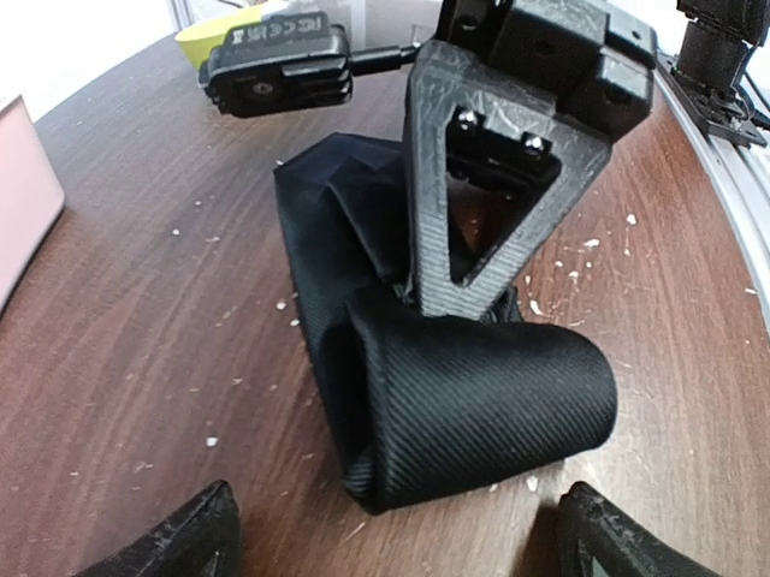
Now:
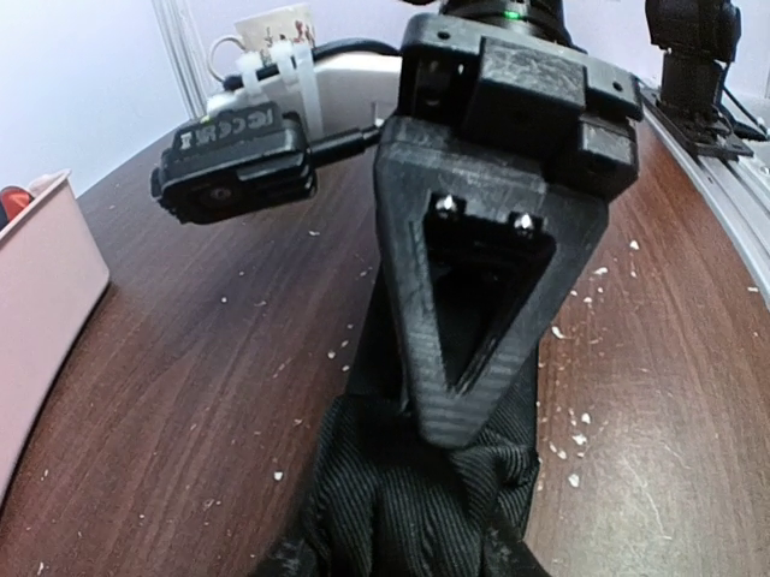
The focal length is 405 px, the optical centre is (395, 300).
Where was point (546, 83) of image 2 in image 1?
[571, 20]
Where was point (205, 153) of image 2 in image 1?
moved
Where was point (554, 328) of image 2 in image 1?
[532, 302]
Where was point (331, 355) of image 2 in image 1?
[281, 306]
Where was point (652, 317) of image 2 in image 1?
[641, 305]
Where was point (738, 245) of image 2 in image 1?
[740, 239]
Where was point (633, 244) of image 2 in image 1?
[630, 218]
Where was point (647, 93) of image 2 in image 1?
[663, 58]
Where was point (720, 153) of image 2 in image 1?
[732, 136]
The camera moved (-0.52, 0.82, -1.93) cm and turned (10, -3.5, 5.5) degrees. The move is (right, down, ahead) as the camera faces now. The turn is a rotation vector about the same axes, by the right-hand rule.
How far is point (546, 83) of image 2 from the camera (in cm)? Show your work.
Same point in image 1: (571, 20)
Lens distortion: too large to triangulate
Depth by eye ≈ 8.2 cm
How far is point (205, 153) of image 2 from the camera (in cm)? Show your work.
Same point in image 1: it moved, so can't triangulate
Depth by eye ≈ 11.2 cm
